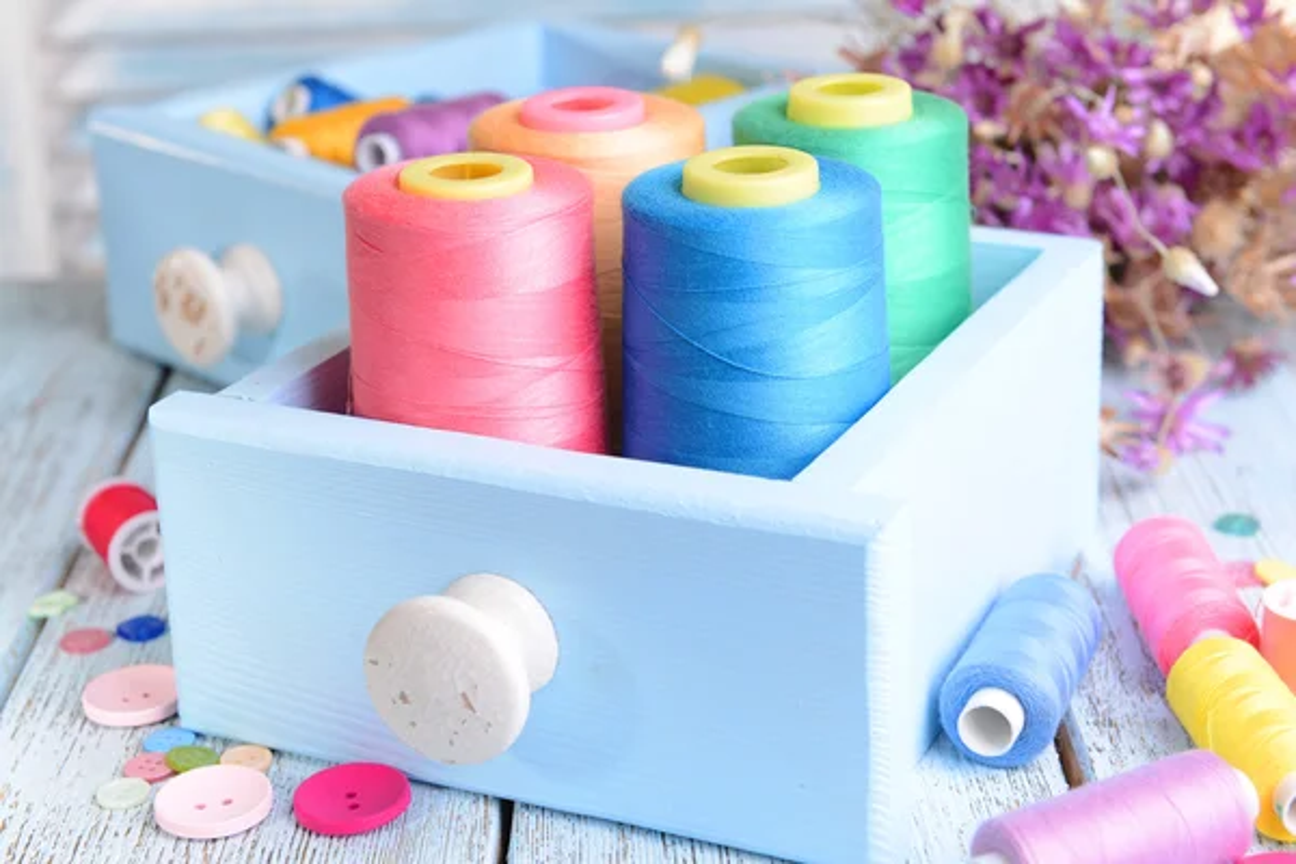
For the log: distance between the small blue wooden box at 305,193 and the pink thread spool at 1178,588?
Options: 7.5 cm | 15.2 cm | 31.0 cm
31.0 cm

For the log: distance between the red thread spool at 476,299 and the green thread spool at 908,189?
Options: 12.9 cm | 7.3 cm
12.9 cm

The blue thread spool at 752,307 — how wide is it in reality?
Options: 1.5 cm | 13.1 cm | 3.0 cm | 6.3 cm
6.3 cm

